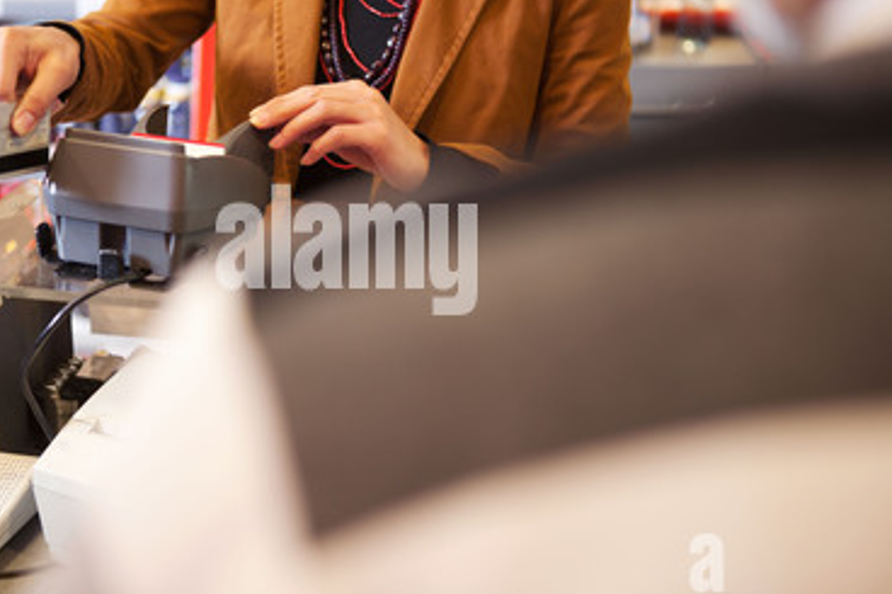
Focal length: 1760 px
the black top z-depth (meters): 2.30
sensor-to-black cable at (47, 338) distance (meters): 1.87
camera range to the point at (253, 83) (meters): 2.30
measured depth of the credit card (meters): 1.78
